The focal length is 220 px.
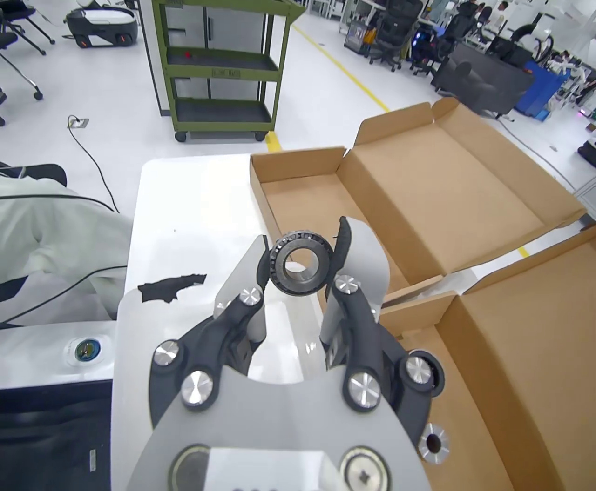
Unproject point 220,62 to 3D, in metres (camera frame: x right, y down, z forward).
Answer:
(-0.396, -0.954, 1.179)

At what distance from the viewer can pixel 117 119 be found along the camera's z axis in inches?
55.05

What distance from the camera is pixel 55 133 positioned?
123.0 centimetres

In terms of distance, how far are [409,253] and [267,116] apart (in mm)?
1434

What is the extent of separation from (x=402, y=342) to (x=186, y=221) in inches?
15.55

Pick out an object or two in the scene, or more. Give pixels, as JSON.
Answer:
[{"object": "ribbed steel bearing ring", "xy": [302, 265]}]

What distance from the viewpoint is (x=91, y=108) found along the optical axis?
4.678ft

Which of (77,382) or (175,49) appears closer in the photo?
(77,382)

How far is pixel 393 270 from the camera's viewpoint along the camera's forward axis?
382 mm

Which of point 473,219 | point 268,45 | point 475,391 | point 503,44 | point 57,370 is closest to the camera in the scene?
point 475,391

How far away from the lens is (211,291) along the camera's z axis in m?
0.324

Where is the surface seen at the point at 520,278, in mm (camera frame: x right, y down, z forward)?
(299, 57, 269)

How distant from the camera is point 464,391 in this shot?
28.4cm

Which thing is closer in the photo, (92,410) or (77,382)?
(77,382)

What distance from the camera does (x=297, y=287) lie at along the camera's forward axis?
13.0 centimetres

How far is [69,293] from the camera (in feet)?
2.556

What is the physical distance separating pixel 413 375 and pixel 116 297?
2.323 ft

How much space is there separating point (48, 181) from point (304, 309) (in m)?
0.560
